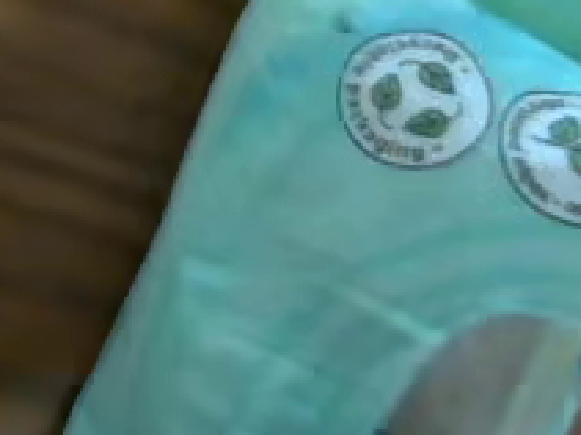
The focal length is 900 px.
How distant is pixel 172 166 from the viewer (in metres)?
0.11

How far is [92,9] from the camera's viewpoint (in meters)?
0.10

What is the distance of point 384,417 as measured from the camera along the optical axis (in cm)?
9.4

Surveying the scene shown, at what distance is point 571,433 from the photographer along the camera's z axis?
14.3cm

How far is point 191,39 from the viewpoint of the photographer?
4.32 inches

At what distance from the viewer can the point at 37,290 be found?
0.11 m

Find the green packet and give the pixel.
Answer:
[348, 315]

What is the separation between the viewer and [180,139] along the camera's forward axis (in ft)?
0.36

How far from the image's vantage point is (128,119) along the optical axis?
108 millimetres
